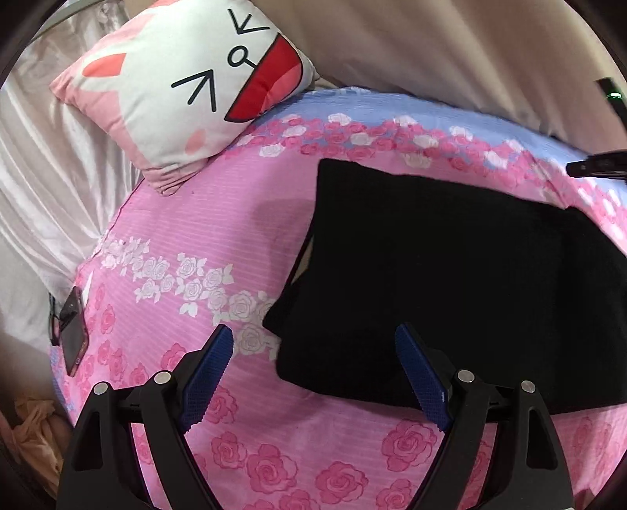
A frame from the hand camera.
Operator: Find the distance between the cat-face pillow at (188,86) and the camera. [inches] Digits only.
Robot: 9.1
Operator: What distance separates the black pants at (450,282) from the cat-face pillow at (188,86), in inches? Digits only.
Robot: 14.8
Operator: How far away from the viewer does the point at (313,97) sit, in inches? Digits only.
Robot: 15.7
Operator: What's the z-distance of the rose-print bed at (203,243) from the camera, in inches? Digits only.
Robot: 9.5
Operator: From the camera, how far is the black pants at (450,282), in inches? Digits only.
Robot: 6.1
